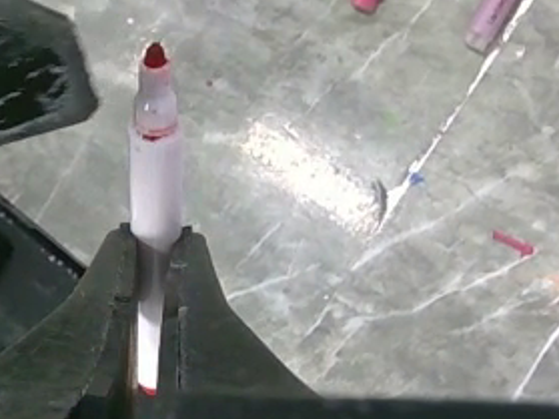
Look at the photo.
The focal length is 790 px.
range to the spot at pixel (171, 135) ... 0.12 m
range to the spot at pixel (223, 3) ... 0.35 m
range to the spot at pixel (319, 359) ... 0.36 m
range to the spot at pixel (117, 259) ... 0.12 m
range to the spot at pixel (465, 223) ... 0.33 m
